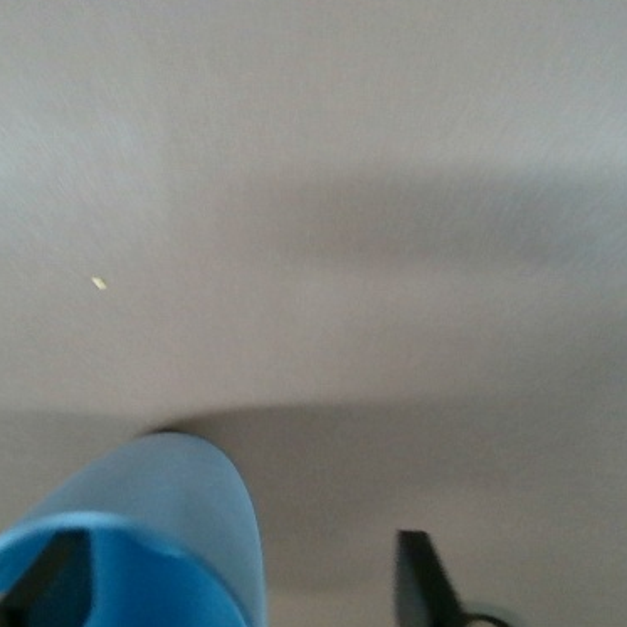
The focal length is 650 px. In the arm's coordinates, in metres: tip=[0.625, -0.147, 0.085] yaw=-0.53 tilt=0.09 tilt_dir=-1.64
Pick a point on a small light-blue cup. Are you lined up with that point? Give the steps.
Small light-blue cup: pixel (163, 501)
Going straight down, the gripper lands at: (243, 577)
Error right in the picture ≈ -0.021 m
Error up in the picture ≈ 0.016 m
Picture right, in the arm's axes = (cos(yaw), sin(yaw)) = (cos(-0.53), sin(-0.53)) = (0.863, -0.506)
Picture up, in the arm's axes = (-sin(yaw), cos(yaw)) = (0.506, 0.863)
Move = error right × picture right + error up × picture up = -0.021 × (0.863, -0.506) + 0.016 × (0.506, 0.863) = (-0.010, 0.024) m
New position = tip + move = (0.625, -0.147) + (-0.010, 0.024) = (0.615, -0.123) m
Length of the move = √((-0.010)² + 0.024²) = 0.026 m
Lined up (within 0.02 m)? 0.026 ≥ 0.02, so no
